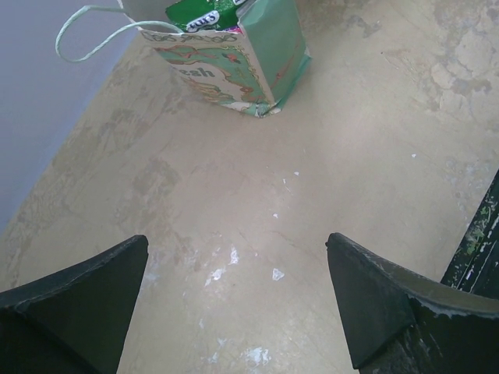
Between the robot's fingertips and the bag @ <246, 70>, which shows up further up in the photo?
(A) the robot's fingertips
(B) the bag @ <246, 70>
B
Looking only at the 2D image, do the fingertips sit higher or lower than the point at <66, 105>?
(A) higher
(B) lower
B
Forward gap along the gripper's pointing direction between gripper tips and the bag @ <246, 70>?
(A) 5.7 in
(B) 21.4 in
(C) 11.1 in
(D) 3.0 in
C
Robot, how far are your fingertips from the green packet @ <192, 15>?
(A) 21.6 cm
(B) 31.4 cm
B
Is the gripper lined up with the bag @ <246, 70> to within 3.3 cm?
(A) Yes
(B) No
B
